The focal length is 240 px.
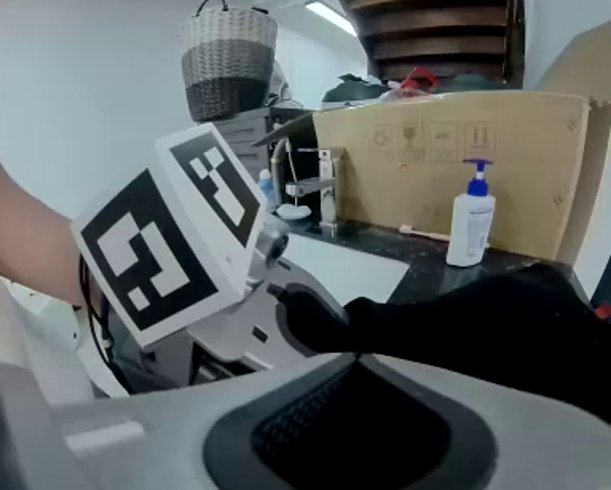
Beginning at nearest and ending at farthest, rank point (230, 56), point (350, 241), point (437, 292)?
point (437, 292)
point (350, 241)
point (230, 56)

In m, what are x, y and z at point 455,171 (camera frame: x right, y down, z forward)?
(0.248, -0.125, 0.342)

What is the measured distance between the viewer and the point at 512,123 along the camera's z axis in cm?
24.4

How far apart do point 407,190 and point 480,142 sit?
16.2 centimetres

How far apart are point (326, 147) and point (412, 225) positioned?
24.8 centimetres

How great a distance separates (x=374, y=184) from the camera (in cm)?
46.7

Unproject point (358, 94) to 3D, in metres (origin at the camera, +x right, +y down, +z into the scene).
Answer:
(0.296, -0.940, 1.327)

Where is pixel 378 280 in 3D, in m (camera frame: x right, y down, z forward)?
(0.109, 0.054, 0.348)

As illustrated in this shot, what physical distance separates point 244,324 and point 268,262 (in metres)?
0.043

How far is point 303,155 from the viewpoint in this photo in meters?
0.855

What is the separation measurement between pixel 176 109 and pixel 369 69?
1889 mm

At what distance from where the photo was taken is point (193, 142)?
0.100 metres

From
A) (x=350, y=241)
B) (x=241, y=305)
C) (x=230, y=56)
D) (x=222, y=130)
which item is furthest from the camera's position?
(x=222, y=130)

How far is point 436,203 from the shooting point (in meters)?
0.395

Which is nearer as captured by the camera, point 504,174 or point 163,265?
point 163,265

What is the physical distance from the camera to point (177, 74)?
6.261 feet

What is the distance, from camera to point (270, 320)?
0.132 m

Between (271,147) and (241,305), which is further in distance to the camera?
(271,147)

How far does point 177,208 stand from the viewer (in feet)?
0.259

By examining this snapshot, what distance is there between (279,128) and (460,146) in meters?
0.417

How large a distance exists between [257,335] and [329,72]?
367.0cm

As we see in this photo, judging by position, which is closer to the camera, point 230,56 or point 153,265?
point 153,265

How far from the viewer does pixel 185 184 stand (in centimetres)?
8.4
